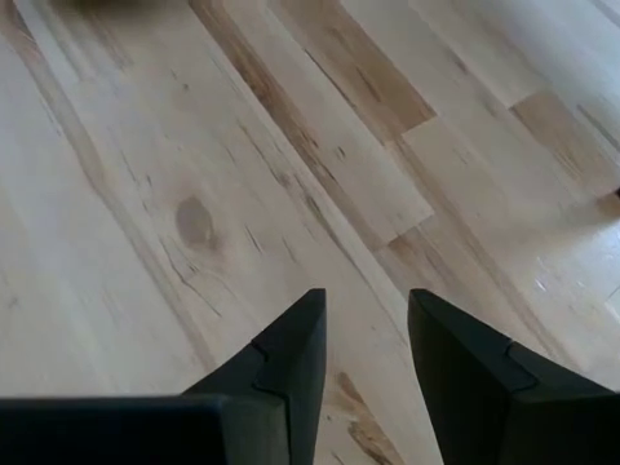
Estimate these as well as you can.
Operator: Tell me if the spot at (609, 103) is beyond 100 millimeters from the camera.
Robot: yes
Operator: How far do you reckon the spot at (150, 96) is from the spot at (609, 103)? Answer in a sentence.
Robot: The straight-line distance between the spot at (150, 96) and the spot at (609, 103) is 287 millimeters.
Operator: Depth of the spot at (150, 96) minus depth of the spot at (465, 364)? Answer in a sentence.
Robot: Compared with the spot at (465, 364), the spot at (150, 96) is farther from the lens by 166 millimeters.
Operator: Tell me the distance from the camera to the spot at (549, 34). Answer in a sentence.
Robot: The spot at (549, 34) appears at a camera distance of 285 millimeters.
